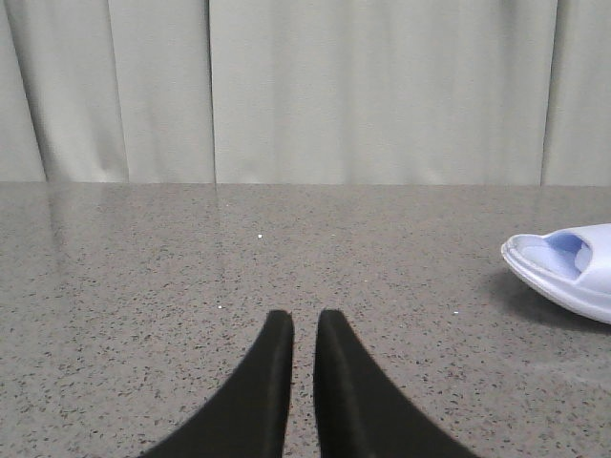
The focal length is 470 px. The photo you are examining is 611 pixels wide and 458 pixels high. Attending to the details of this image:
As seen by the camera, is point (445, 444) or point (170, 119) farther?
point (170, 119)

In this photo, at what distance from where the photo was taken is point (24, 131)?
0.617m

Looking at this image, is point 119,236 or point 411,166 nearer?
point 119,236

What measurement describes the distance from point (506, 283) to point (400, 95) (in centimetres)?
31.0

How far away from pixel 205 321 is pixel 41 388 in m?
0.099

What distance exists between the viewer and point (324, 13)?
0.569 m

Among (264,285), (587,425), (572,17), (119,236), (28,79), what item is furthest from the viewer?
(28,79)

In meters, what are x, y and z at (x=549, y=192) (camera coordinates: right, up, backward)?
(0.304, 0.022, -0.594)

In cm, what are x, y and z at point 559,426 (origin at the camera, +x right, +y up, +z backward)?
(12.2, -10.4, -22.8)

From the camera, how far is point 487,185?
0.624 meters

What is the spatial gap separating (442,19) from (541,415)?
1.545ft

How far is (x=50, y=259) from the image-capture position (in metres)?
0.416

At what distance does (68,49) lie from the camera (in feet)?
1.890

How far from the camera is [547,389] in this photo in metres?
0.253

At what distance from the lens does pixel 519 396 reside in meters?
0.248

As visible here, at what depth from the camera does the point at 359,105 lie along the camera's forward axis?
605 mm

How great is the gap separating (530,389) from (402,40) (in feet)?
1.457
